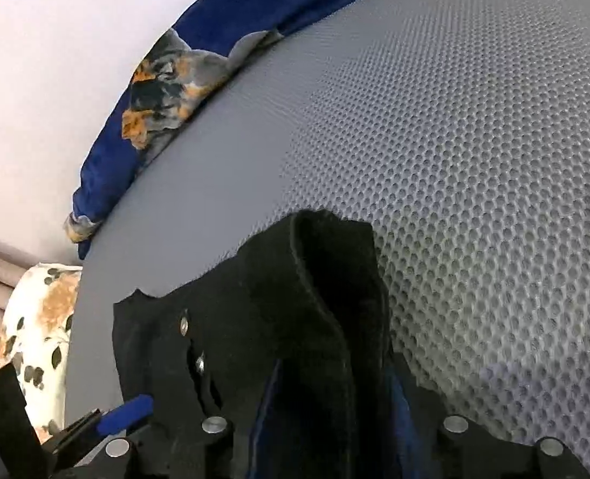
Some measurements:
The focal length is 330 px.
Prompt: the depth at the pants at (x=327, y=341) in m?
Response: 0.110 m

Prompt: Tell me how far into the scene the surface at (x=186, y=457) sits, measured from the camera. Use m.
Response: 0.063 m

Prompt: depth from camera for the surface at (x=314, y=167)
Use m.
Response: 0.223 m

